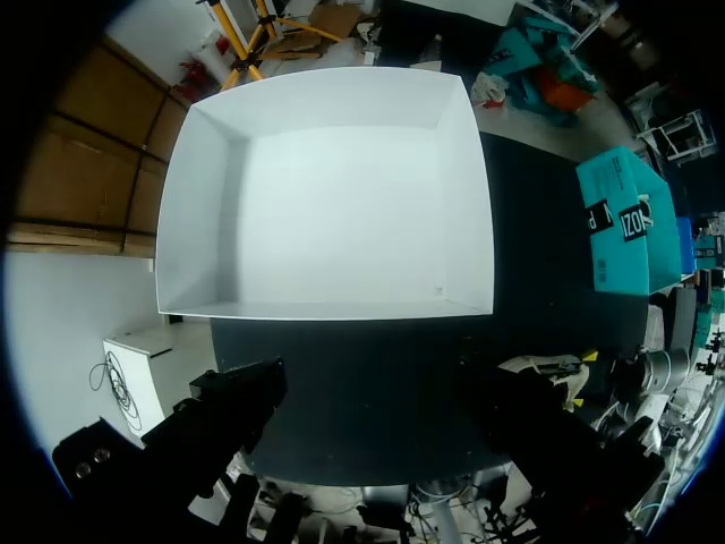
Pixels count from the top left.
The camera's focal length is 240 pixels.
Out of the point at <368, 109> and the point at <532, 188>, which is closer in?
The point at <368, 109>
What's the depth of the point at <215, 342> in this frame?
339mm
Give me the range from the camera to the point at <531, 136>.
1098mm
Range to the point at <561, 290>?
355mm
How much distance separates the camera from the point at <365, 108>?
293mm
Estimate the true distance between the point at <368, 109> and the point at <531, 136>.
1490mm
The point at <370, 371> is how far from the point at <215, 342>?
271mm
